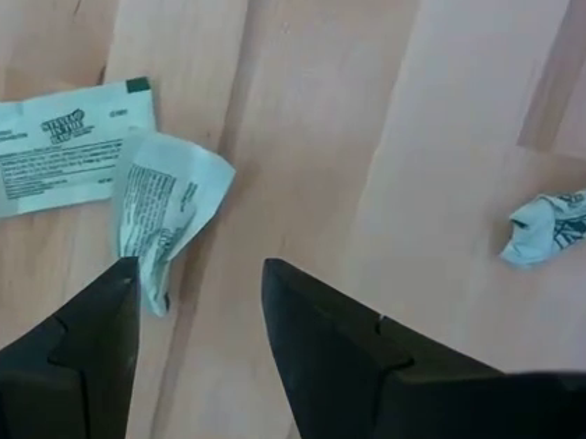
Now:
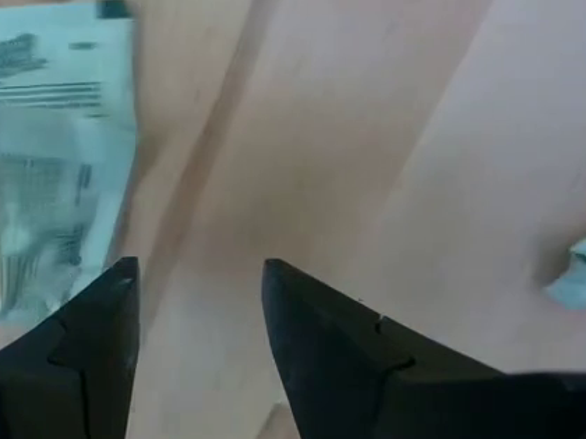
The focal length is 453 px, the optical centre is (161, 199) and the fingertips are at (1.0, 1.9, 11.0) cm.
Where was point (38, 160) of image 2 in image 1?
[89, 202]
